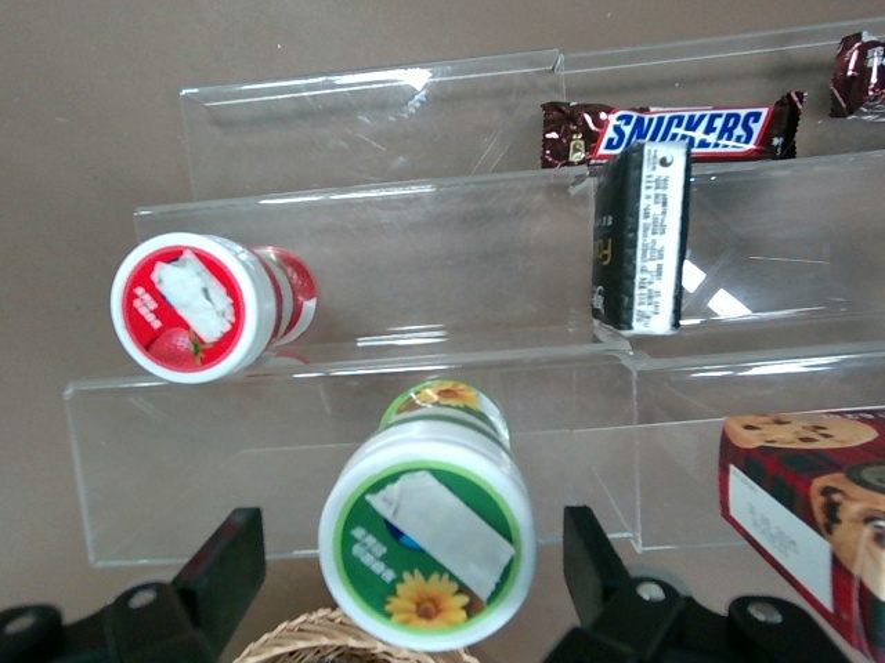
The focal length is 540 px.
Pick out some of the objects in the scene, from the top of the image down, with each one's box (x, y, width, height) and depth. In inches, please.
clear acrylic display stand: [181, 17, 704, 182]; 13.5 in
brown candy bar: [541, 91, 264, 76]; 11.8 in
clear acrylic display stand: [66, 152, 819, 413]; 13.8 in
white red-lidded bottle: [111, 232, 206, 152]; 7.4 in
white green-lidded bottle: [318, 380, 219, 271]; 5.0 in
cookie box: [719, 407, 166, 255]; 5.9 in

